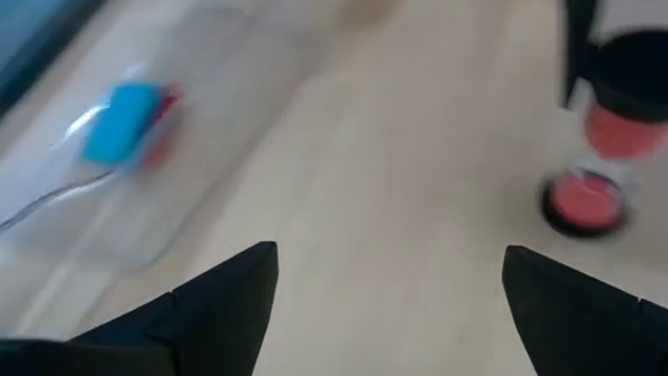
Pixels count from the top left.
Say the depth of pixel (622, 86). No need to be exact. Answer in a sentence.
Along the camera's viewing axis, pixel (622, 86) is 14 cm out.

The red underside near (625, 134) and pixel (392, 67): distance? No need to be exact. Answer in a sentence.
The 3D distance between the red underside near (625, 134) and pixel (392, 67) comes to 20 cm.

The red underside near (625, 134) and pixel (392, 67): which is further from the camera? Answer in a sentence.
Depth comparison of the red underside near (625, 134) and pixel (392, 67): the farther is pixel (392, 67).

